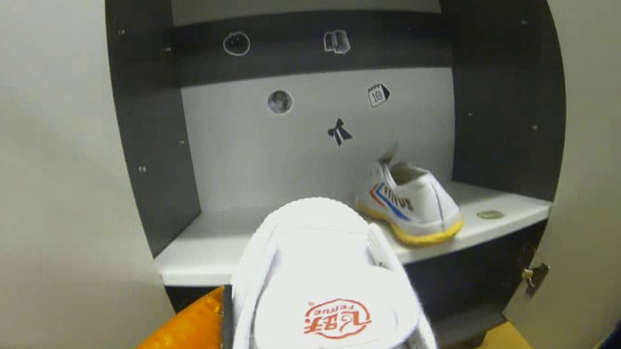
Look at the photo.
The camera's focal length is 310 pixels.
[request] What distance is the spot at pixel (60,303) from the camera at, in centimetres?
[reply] 11.3 centimetres
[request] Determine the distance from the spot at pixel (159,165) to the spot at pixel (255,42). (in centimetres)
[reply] 24.0 centimetres
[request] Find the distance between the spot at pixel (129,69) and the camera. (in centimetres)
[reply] 22.9 centimetres
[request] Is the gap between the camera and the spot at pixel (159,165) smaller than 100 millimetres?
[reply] no
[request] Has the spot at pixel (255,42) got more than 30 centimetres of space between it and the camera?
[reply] yes
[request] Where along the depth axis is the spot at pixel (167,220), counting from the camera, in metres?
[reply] 0.303 metres
